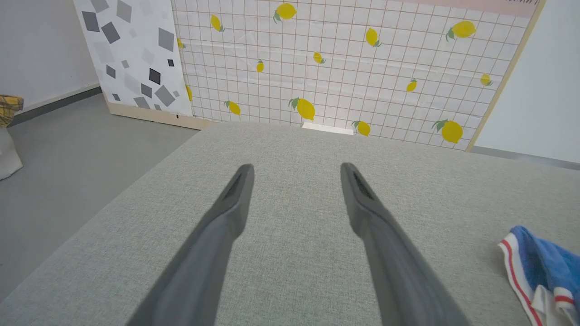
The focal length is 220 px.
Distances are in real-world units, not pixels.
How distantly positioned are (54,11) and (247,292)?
1.942 metres

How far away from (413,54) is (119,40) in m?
1.269

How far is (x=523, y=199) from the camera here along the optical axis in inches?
11.55

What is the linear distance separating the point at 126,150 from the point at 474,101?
148.9 centimetres

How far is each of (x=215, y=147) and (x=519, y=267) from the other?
1.396ft

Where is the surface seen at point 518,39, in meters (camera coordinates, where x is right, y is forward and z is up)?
(0.743, 0.668, 0.372)

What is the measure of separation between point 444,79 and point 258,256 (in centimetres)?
89.9

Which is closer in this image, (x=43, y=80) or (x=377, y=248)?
(x=377, y=248)

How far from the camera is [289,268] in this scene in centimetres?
20.6

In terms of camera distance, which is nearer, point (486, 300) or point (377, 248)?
point (377, 248)

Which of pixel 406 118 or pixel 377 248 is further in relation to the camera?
pixel 406 118

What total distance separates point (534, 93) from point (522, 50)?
35.3 centimetres

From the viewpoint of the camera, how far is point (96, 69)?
112.2 centimetres

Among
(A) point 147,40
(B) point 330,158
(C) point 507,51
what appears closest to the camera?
(B) point 330,158

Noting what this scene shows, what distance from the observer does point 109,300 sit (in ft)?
0.597

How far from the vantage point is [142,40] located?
38.47 inches

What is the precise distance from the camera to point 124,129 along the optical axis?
1.192 metres

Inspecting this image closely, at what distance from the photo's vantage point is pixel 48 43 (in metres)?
1.221

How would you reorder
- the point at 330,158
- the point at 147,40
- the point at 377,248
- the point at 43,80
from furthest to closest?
the point at 43,80
the point at 147,40
the point at 330,158
the point at 377,248

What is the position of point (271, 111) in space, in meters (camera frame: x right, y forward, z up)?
(-0.080, 1.015, 0.200)

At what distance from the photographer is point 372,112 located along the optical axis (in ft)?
2.979

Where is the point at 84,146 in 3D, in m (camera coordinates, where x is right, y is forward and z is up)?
(-1.009, 1.056, 0.041)

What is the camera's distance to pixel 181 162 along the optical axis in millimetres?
360
